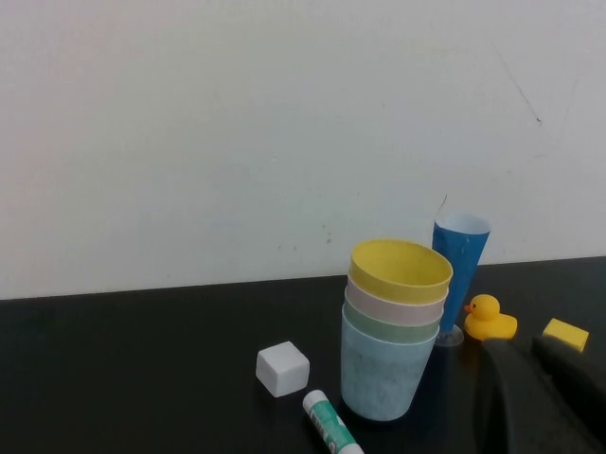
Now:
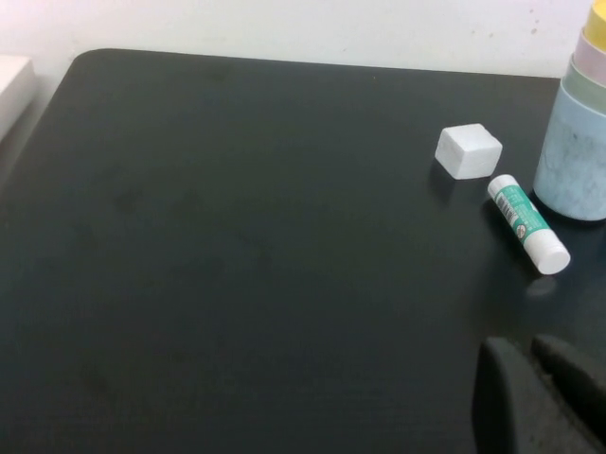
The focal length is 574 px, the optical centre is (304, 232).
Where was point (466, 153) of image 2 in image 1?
[279, 375]
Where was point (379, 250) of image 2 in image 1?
out of view
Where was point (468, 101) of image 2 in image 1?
[282, 311]
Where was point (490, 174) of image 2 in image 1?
[305, 386]
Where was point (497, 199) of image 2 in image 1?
[311, 415]
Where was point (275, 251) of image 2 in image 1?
out of view
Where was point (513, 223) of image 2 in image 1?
[326, 440]
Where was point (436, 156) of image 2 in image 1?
[256, 375]
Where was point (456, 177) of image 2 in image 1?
[276, 395]
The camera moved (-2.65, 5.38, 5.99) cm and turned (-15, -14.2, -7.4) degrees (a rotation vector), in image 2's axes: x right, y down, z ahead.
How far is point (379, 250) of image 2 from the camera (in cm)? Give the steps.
Same point in image 1: out of view, so can't triangulate
Depth by eye: about 36.9 cm
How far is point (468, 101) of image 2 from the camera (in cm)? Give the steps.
Same point in image 1: (282, 311)
Lens distortion: small
Corrected for the turn = (282, 311) rotated by (15, 14.2, 7.4) degrees = (426, 165)
Shift in y = 165 - 101 = 64 px
Pixels from centre = 165 - 232 = -67 px
Depth = (focal length * move down - pixels from centre * move ahead) / shift = (574 * 5.38 - (-67) * 5.99) / 64 = (3088.12 - (-401.33)) / 64 = 3489.45 / 64 = 54.5 cm
